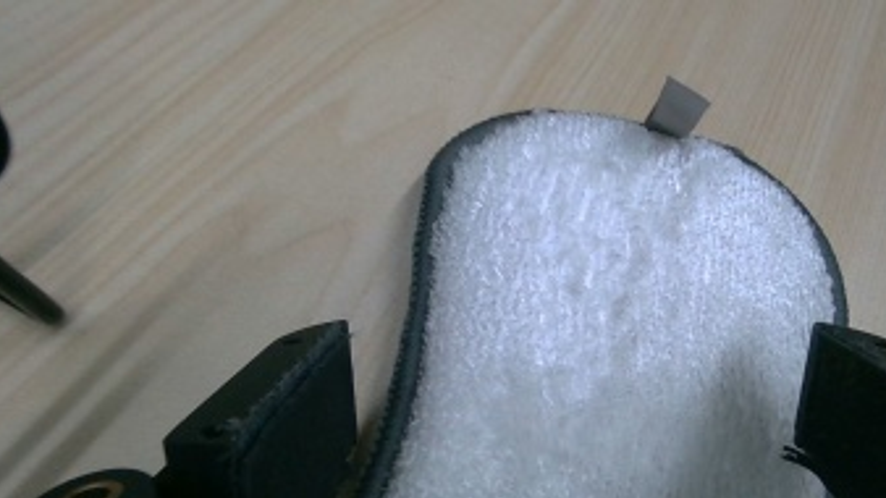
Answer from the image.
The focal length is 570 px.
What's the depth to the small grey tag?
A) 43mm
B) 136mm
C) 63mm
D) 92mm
B
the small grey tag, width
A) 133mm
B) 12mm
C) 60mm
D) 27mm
B
